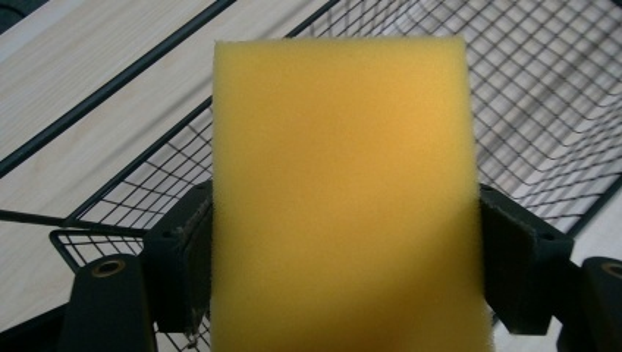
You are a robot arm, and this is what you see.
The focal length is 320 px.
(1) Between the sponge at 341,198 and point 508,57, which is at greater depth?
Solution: Point 508,57.
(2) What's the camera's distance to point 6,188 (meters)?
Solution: 0.219 meters.
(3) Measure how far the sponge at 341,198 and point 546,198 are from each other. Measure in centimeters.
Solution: 19.3 centimeters.
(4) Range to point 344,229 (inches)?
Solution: 3.0 inches.
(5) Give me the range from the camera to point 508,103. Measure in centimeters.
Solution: 21.7 centimeters.
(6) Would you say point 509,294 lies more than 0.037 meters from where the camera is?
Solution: Yes.
